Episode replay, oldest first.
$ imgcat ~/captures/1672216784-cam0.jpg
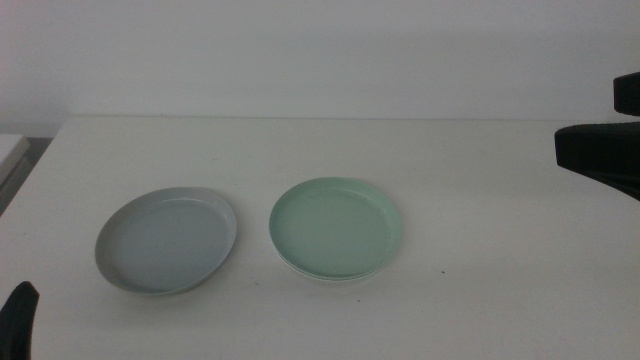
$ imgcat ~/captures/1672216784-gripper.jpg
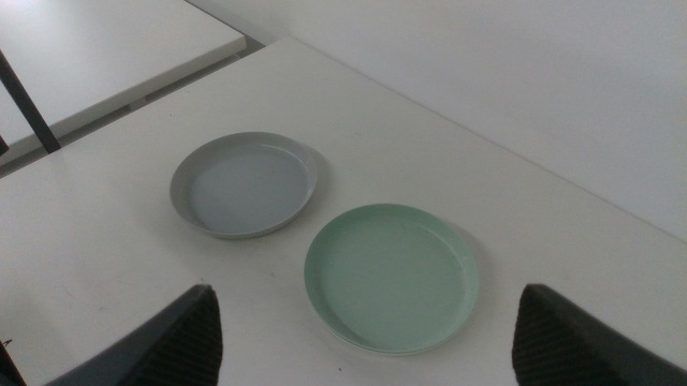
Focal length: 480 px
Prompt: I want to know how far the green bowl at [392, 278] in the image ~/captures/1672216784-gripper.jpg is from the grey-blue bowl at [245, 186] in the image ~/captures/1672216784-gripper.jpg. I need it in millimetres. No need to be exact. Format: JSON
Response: {"result_mm": 230}

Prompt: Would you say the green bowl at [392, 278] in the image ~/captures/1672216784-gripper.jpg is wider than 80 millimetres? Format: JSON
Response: {"result": true}

